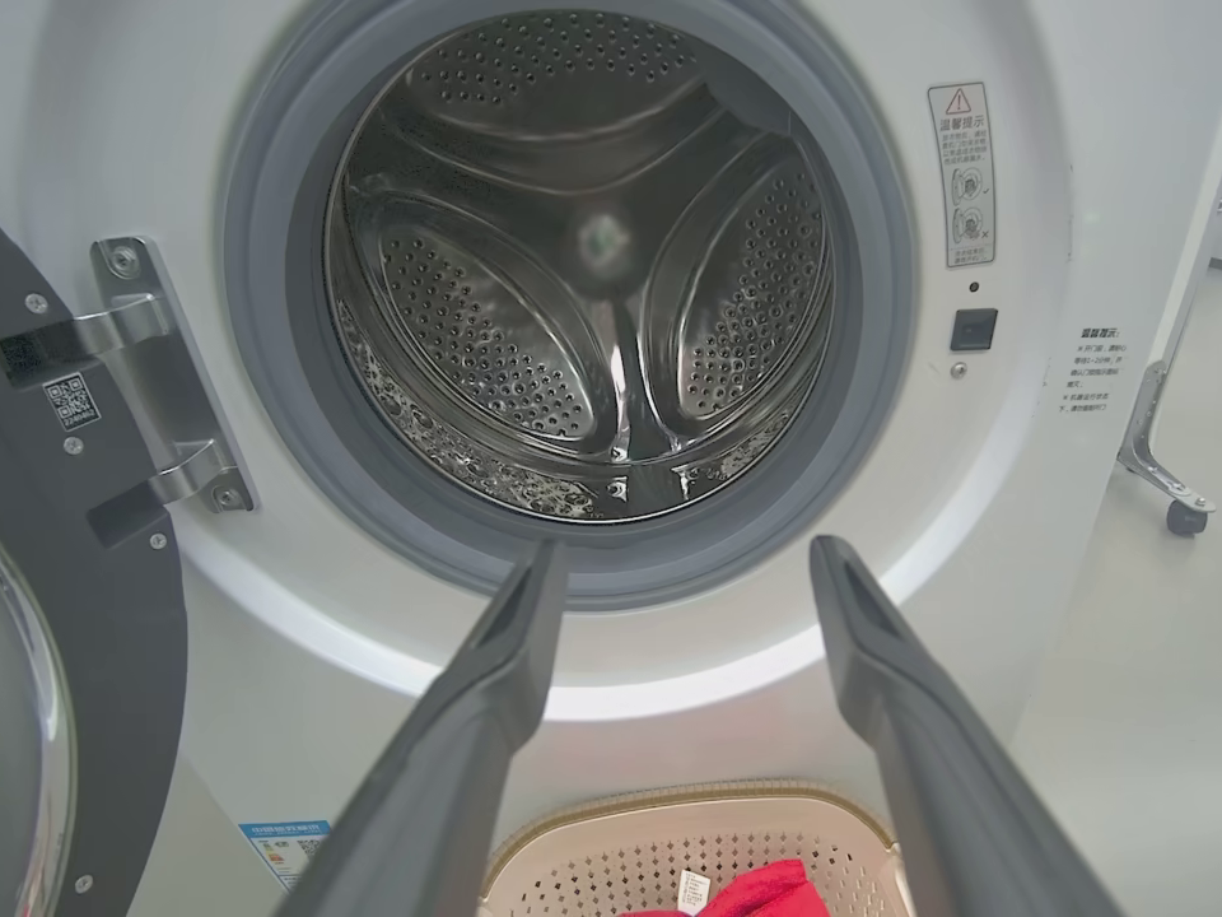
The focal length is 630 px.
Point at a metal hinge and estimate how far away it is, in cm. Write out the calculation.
Pixel: (158, 373)
Opposite edges: (95, 244), (193, 494)
Size in the image = sqrt((193 - 95)^2 + (494 - 244)^2) = 269 px
Physical size: about 11.8 cm
Distance = focal length * physical size / size in the image = 630 * 11.8 / 269 = 27.6 cm
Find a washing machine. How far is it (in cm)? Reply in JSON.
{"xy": [225, 288], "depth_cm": 28.3}
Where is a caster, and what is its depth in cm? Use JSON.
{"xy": [1188, 520], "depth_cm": 96.0}
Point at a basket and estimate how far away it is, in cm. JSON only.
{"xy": [593, 864], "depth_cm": 47.2}
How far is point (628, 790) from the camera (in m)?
0.45
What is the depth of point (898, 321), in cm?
31.1
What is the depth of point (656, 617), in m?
0.40
